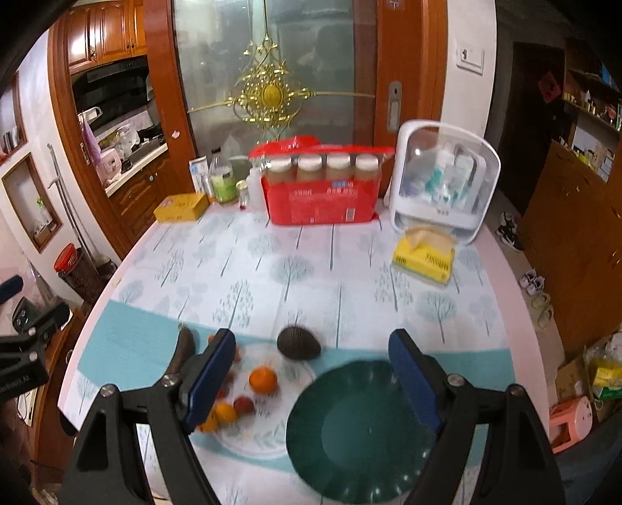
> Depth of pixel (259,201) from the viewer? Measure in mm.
671mm.
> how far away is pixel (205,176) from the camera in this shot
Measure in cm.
The camera is 67.0cm from pixel (205,176).
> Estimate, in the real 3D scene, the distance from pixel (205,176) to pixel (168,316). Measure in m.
0.462m
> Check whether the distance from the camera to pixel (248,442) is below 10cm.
no
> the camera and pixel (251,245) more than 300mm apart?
yes
